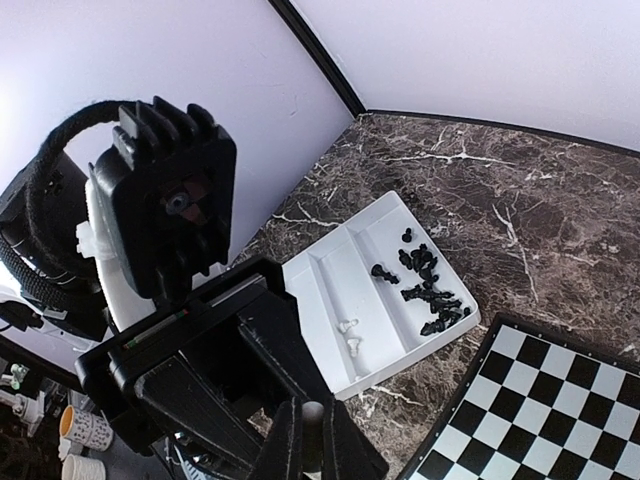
Operator: Who is nearer to the camera, point (x=386, y=234) or point (x=226, y=114)?
Robot: It looks like point (x=386, y=234) is nearer.
Operator: Could you check if point (x=564, y=63) is closer to the camera than 0.2 m? Answer yes or no.
Robot: No
Operator: what is distance of point (x=372, y=400) to the camera
Robot: Close to 0.402 m.
Operator: Point (x=266, y=95) closer than point (x=573, y=195)? Answer yes or no.
Robot: No
Operator: Estimate depth: point (x=249, y=200).
Robot: Close to 0.815 m.
Operator: Can you measure point (x=249, y=200) to point (x=386, y=234)?
Robot: Somewhere around 0.388 m.
Operator: How far is point (x=564, y=63) away from point (x=226, y=114)?
Robot: Roughly 0.661 m.
